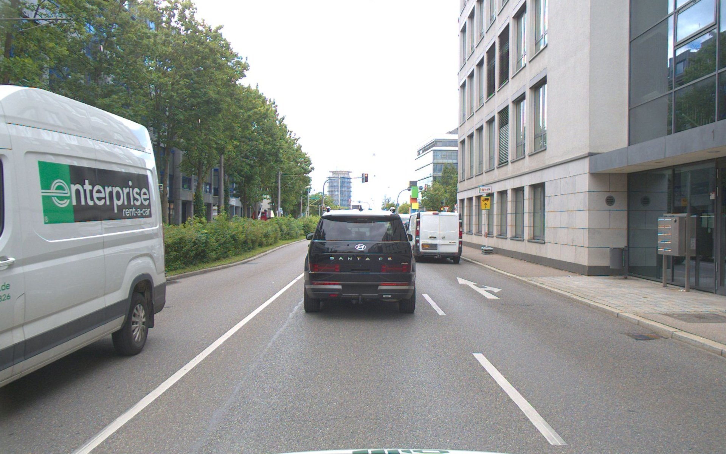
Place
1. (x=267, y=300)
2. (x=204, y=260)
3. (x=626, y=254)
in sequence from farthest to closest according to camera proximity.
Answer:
(x=204, y=260) > (x=626, y=254) > (x=267, y=300)

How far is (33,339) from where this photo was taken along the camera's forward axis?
195 inches

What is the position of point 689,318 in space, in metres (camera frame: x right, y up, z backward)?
(5.06, -1.43, -9.64)

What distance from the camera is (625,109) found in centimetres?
1723

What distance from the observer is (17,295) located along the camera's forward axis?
471 centimetres

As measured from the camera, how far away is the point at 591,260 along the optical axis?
1695 centimetres

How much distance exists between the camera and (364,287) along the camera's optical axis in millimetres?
9262

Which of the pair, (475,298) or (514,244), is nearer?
(475,298)

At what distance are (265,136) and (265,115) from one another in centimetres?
216

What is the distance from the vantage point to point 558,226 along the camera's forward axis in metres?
20.0

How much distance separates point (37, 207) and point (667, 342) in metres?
7.64

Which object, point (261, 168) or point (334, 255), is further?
point (261, 168)

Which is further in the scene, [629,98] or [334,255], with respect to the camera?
[629,98]

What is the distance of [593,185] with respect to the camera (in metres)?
17.2

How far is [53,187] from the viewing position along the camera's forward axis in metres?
5.39

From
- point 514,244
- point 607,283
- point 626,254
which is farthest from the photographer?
point 514,244

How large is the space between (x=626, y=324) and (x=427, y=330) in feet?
10.9

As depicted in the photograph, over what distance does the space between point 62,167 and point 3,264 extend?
4.75ft

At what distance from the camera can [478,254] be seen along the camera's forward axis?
2814 centimetres

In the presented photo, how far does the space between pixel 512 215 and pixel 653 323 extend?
16.9 meters

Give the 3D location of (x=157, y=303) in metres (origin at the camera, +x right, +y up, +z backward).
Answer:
(-2.74, -1.00, -7.91)

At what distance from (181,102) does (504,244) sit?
19340mm

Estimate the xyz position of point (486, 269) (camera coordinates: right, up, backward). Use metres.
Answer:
(3.95, -1.50, -20.57)
